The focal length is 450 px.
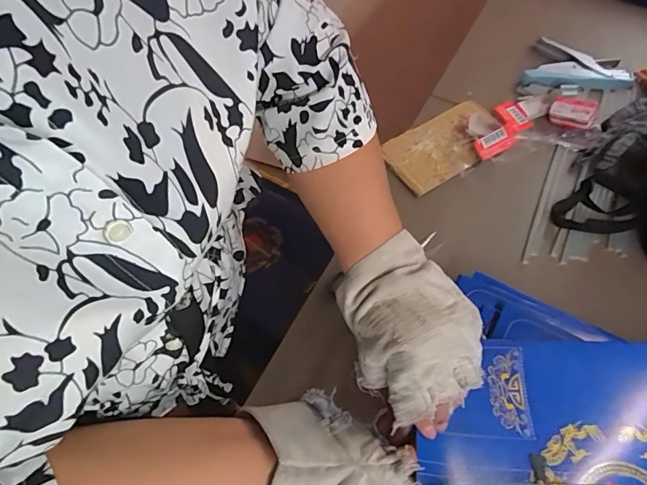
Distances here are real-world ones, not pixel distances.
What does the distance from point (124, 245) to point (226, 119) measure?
8.8 centimetres

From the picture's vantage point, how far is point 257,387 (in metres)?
0.494

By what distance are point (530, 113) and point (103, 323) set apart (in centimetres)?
65.6

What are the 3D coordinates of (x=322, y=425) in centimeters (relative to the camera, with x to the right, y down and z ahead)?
(-0.1, 13.9, 34.4)

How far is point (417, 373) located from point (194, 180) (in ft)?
0.718

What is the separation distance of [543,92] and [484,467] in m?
0.539

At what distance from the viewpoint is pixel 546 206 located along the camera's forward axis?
58.4 centimetres

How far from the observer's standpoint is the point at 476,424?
15.26 inches

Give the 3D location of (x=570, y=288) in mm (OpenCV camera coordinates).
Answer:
(296, 56, 544)

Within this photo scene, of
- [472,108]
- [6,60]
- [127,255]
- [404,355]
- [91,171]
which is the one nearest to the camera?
[6,60]

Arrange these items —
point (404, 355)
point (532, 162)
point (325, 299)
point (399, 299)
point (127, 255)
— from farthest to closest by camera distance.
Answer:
point (532, 162), point (325, 299), point (399, 299), point (404, 355), point (127, 255)

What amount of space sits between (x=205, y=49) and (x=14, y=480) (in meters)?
0.256

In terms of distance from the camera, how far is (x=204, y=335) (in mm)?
382

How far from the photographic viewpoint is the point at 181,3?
8.46 inches

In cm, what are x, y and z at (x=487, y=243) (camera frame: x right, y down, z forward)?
(20.5, 0.1, 56.7)

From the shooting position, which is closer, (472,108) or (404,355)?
(404,355)

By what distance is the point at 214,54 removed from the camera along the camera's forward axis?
0.766ft

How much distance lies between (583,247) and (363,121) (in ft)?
1.167

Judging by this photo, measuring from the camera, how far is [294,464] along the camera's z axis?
1.029ft

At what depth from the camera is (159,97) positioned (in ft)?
0.683

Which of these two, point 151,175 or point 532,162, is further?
point 532,162

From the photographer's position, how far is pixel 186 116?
22.0cm

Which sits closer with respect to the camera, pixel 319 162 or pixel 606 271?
pixel 319 162
